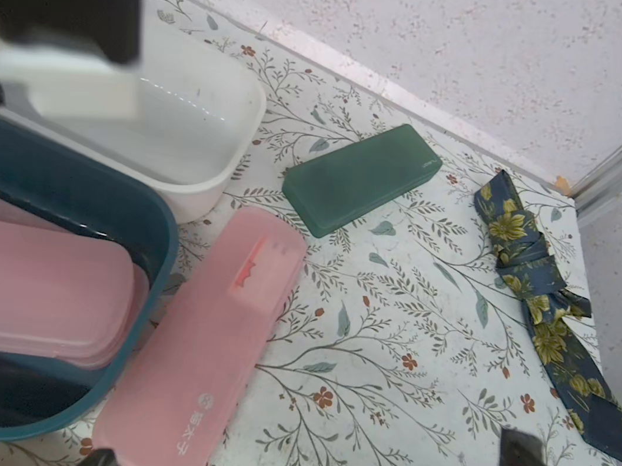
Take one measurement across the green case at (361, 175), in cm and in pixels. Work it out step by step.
Physical size: about 7.4 cm
Endpoints: (346, 146), (378, 207)
Size in pixels = sqrt((378 - 346)^2 + (207 - 146)^2) = 69 px
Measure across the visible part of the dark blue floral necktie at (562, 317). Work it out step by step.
Physical size: about 7.0 cm
Endpoints: (529, 333), (590, 304)
Size in pixels = sqrt((590 - 529)^2 + (333 - 304)^2) = 68 px
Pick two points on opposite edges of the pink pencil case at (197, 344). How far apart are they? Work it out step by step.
Physical size: about 7.6 cm
Endpoints: (159, 323), (250, 375)
Size in pixels = sqrt((250 - 159)^2 + (375 - 323)^2) = 105 px
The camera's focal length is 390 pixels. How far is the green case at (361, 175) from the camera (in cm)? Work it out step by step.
Distance = focal length * physical size / size in pixels = 390 * 7.4 / 69 = 41.8 cm
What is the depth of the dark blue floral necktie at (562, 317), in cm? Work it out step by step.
Distance = focal length * physical size / size in pixels = 390 * 7.0 / 68 = 40.1 cm
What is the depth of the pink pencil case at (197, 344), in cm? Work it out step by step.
Distance = focal length * physical size / size in pixels = 390 * 7.6 / 105 = 28.2 cm
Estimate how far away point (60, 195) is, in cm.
30.1
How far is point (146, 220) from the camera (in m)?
0.297
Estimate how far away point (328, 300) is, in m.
0.365
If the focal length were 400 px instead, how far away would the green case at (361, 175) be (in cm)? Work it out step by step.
Distance = focal length * physical size / size in pixels = 400 * 7.4 / 69 = 42.9 cm
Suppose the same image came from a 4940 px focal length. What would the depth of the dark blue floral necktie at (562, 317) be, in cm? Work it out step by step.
Distance = focal length * physical size / size in pixels = 4940 * 7.0 / 68 = 508.5 cm
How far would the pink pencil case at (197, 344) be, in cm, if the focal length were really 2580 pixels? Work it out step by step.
Distance = focal length * physical size / size in pixels = 2580 * 7.6 / 105 = 186.7 cm
